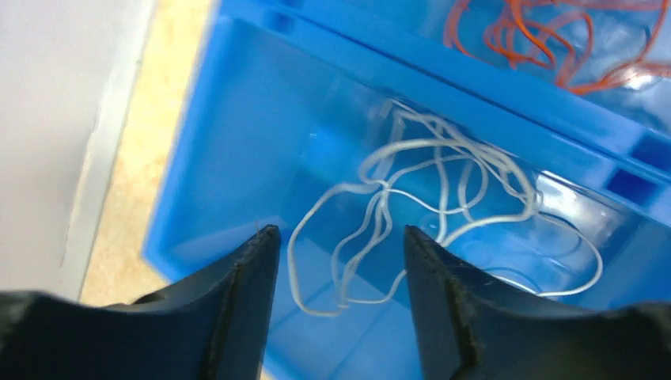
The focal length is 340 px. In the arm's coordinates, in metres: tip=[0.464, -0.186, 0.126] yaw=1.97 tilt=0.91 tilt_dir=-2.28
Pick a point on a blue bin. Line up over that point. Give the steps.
Blue bin: at (287, 122)
Spot straight below the gripper: (411, 208)
Error right in the image ≈ -0.067 m
Error up in the image ≈ 0.057 m
Image right, in the arm's axes = (cos(yaw), sin(yaw)) = (cos(1.97), sin(1.97)) = (-0.389, 0.921)
Image up, in the arm's axes = (-sin(yaw), cos(yaw)) = (-0.921, -0.389)
Move = error right × image right + error up × image up = -0.067 × (-0.389, 0.921) + 0.057 × (-0.921, -0.389) = (-0.026, -0.084) m
Goal = tip + move = (0.464, -0.186) + (-0.026, -0.084) = (0.438, -0.270) m
Length of the move = √((-0.026)² + (-0.084)²) = 0.088 m
Lined up to begin with (within 0.02 m)? 0.088 ≥ 0.02, so no
